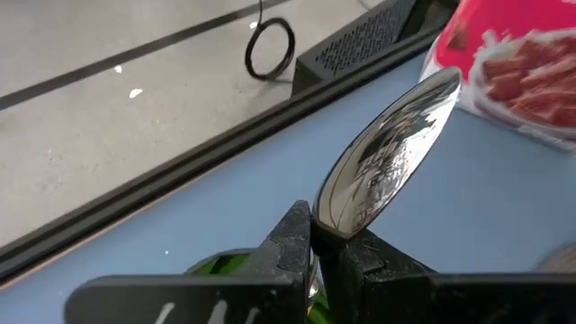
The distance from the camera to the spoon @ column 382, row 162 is 7.0cm.
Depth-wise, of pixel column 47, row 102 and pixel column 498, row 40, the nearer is pixel column 498, row 40.
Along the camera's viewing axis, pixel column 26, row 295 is 21.8cm out.
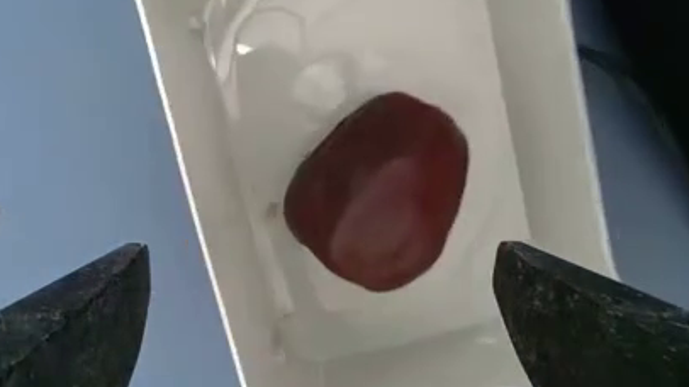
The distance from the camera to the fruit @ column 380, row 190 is 19.4cm.
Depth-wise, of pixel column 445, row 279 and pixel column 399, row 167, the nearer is pixel column 399, row 167.
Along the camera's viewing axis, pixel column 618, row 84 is 25.7cm out.
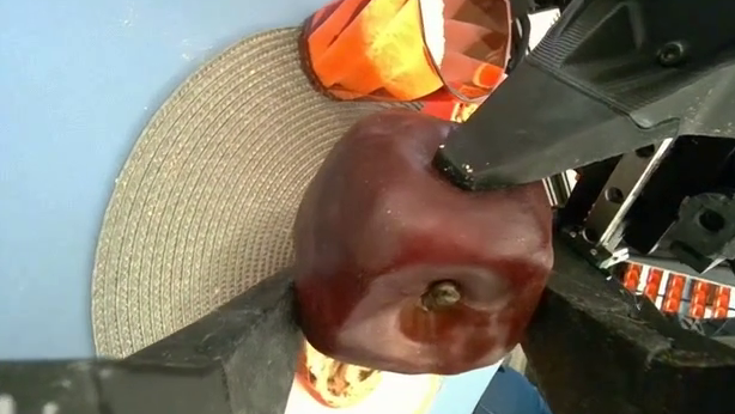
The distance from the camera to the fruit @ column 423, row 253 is 7.2cm.
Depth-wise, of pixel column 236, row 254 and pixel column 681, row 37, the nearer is pixel column 681, row 37.
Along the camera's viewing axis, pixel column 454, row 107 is 26.5cm out.
